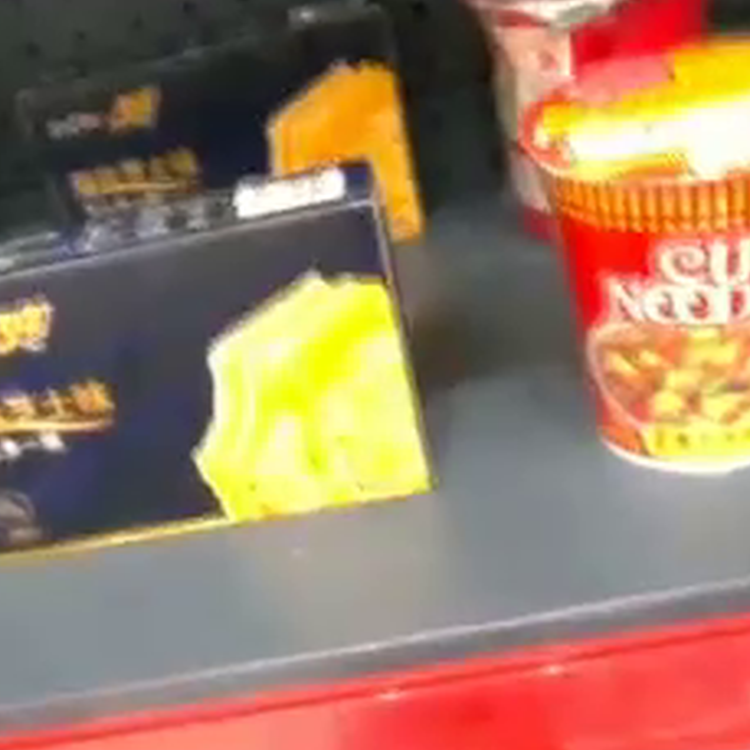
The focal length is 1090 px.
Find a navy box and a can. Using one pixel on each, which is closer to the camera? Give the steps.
Navy box: at (165, 358), depth: about 32.3 cm
Can: at (695, 145), depth: about 26.9 cm
Compare the depths: 26.9 < 32.3
Answer: can
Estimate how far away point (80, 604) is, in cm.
35.2
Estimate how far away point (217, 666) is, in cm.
31.6
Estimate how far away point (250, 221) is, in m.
0.30
